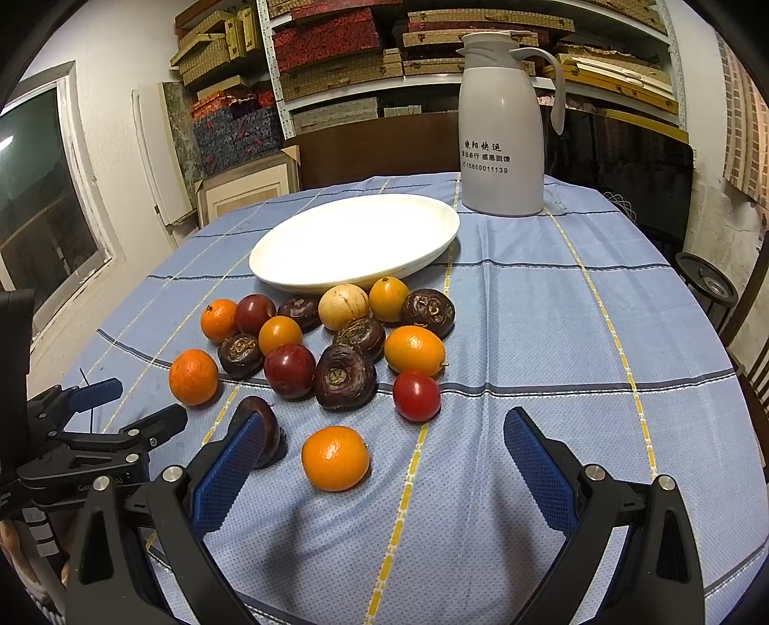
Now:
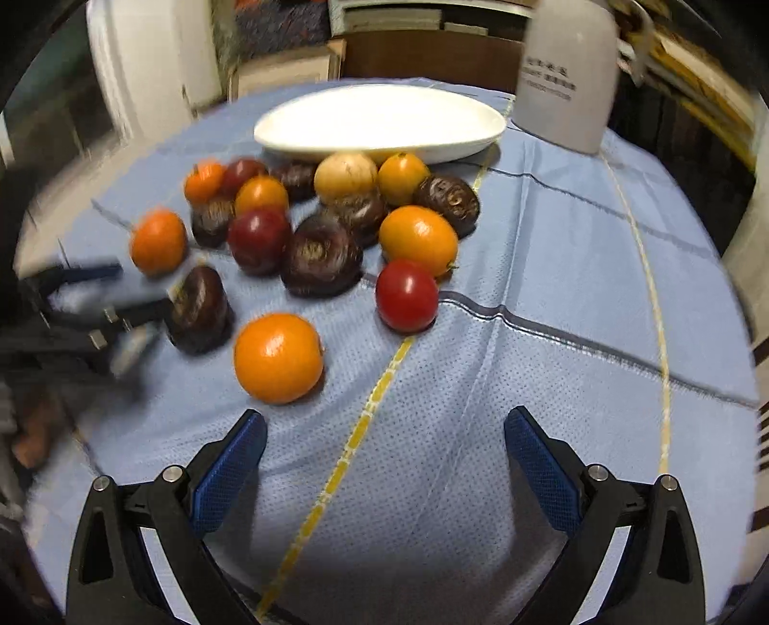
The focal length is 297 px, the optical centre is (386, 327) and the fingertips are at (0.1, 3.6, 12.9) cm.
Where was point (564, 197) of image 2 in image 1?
[520, 270]
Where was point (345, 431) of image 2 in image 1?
[396, 499]
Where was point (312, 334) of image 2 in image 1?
[358, 438]
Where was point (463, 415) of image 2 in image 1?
[476, 467]
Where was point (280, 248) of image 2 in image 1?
[310, 377]
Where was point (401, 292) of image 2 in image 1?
[413, 395]
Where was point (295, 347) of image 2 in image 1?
[348, 448]
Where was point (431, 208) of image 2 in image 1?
[418, 322]
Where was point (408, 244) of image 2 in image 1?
[407, 357]
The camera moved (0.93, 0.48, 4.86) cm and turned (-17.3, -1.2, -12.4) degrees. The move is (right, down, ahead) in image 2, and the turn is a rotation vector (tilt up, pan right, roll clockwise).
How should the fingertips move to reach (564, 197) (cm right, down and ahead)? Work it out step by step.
Match in image 1: (520, 270)
Lens distortion: too large to triangulate
Estimated depth ≈ 20.8 cm
Right of the camera ≈ 15.7 cm
Down from the camera ≈ -11.5 cm
Offset = (right, down, depth) − fingertips = (15.7, -11.5, 20.8) − (0.1, 3.6, 12.9) = (15.6, -15.1, 7.9) cm
If I closed now, would that point be between the fingertips? no
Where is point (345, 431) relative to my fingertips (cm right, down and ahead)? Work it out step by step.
Match in image 1: (396, 499)
Lens distortion: too large to triangulate
Estimated depth ≈ 11.2 cm
Right of the camera ≈ -1.6 cm
Down from the camera ≈ 4.1 cm
Offset = (right, down, depth) − fingertips = (-1.6, 4.1, 11.2) − (0.1, 3.6, 12.9) = (-1.7, 0.5, -1.7) cm
If I closed now, would that point be between the fingertips? yes
